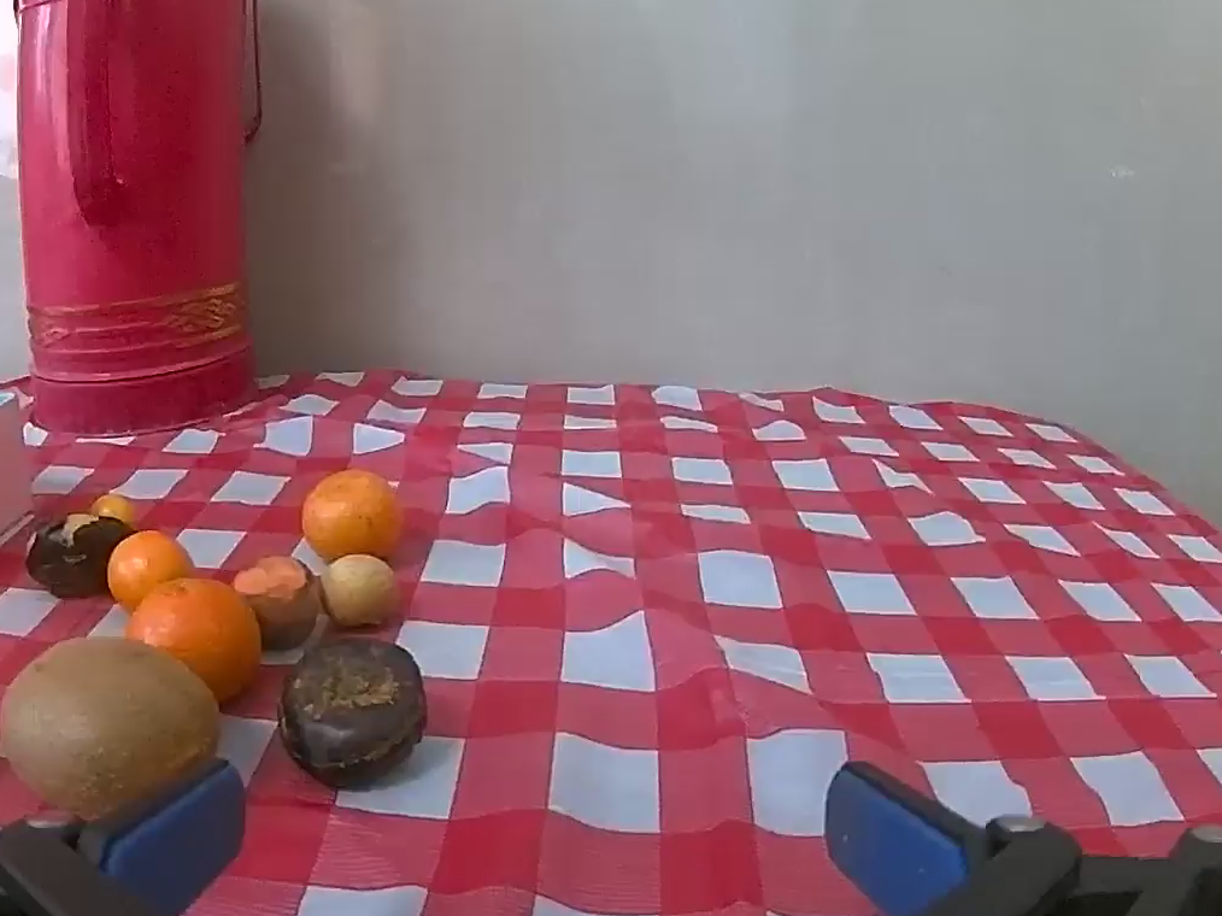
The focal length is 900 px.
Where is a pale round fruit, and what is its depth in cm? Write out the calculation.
Location: (362, 589)
Edges: (321, 598), (397, 584)
Span in the image = sqrt((397 - 321)^2 + (598 - 584)^2) = 77 px
Real span ≈ 2.6 cm
Distance from the camera = focal length * real span / span in the image = 900 * 2.6 / 77 = 30.4 cm
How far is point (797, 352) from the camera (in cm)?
59.7
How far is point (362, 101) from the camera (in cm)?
53.9
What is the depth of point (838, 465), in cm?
46.5
